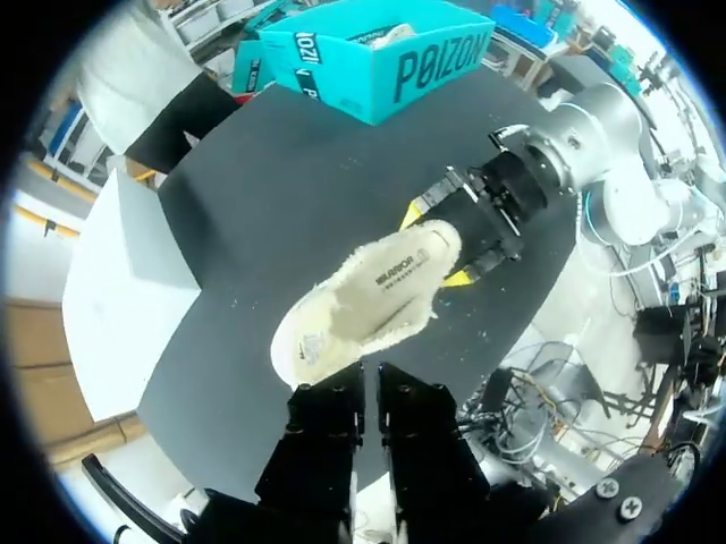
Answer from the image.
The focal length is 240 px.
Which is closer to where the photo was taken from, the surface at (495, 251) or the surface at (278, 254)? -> the surface at (495, 251)
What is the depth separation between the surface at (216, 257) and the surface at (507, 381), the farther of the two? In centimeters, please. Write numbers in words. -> fifty-six centimetres
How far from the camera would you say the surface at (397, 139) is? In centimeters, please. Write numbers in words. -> thirty-three centimetres
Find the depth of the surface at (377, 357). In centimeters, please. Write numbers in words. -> twenty-nine centimetres
